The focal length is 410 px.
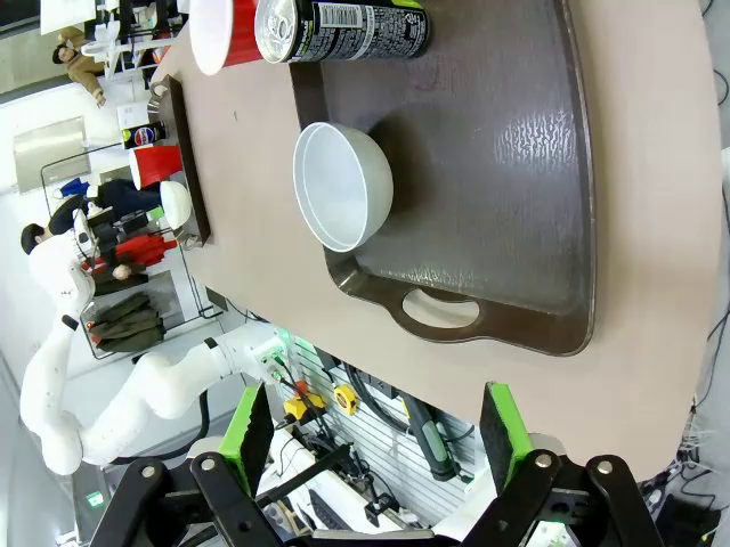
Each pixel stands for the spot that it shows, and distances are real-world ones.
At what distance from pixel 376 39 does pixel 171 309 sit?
15.107 ft

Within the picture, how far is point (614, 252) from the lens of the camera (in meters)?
0.226

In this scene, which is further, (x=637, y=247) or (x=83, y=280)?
(x=83, y=280)

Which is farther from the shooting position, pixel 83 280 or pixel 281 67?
pixel 83 280

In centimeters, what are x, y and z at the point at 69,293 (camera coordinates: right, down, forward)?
(-67.7, 2.5, 75.9)

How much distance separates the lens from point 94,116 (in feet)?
10.452

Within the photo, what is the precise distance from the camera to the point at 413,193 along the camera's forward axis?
34.3 cm

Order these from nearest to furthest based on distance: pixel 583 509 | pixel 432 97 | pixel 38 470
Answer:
pixel 583 509, pixel 432 97, pixel 38 470

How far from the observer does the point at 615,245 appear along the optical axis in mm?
224

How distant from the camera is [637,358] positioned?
23.3 centimetres

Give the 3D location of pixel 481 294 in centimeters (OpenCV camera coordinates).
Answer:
(8.9, 1.0, 32.3)

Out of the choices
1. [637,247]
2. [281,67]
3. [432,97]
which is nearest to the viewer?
[637,247]

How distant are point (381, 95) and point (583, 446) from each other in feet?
1.108

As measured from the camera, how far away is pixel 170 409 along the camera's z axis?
2.966 feet

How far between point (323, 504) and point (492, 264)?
1136mm

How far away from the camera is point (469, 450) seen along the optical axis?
64.3 cm

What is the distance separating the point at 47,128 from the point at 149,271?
1921 millimetres

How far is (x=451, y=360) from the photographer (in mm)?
383

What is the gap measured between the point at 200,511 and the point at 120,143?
4.350 meters

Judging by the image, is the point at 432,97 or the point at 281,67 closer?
the point at 432,97

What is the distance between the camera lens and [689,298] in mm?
193

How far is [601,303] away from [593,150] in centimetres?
9.9

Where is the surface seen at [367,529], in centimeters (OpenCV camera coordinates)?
(-0.7, 65.0, 95.8)
